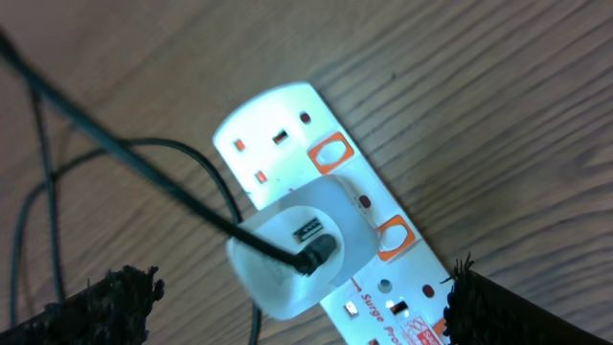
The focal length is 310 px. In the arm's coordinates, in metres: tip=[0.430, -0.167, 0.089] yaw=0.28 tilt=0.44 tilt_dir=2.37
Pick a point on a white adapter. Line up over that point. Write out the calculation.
White adapter: pixel (286, 264)
Where the gripper would land: (312, 269)
Error right in the image ~ -0.006 m
Error up in the image ~ 0.005 m
Image right, in the arm's axes = (cos(yaw), sin(yaw)) = (cos(0.28), sin(0.28)) = (0.961, 0.276)
Image up, in the arm's axes = (-sin(yaw), cos(yaw)) = (-0.276, 0.961)
Move = error right * image right + error up * image up = -0.006 * (0.961, 0.276) + 0.005 * (-0.276, 0.961) = (-0.007, 0.003) m
Goal = tip + move = (0.430, -0.167) + (-0.007, 0.003) = (0.423, -0.164) m
Length of the move = sqrt((-0.007)**2 + 0.003**2) = 0.008 m
Lined up to begin with (within 0.02 m)? 0.008 < 0.02, so yes
